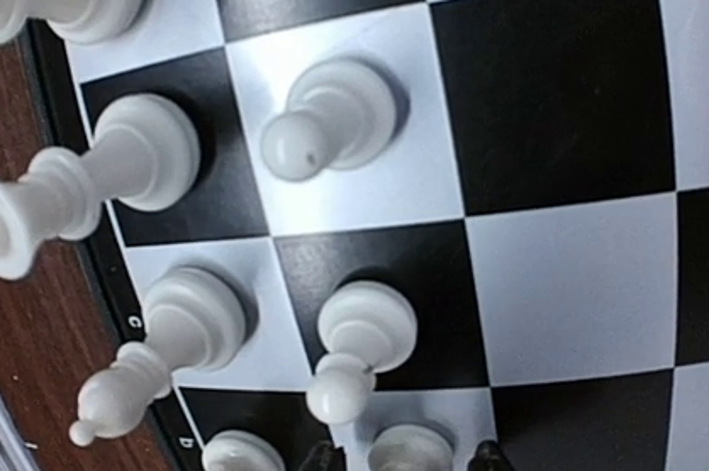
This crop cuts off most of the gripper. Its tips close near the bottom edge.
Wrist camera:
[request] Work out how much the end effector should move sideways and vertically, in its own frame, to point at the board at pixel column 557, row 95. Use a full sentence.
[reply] The gripper should go 0.020 m to the right and 0.064 m up.
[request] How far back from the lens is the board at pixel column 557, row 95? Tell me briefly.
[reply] Roughly 0.076 m.
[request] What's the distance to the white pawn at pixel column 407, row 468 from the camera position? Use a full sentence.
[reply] The camera is 0.092 m from the white pawn at pixel column 407, row 468.
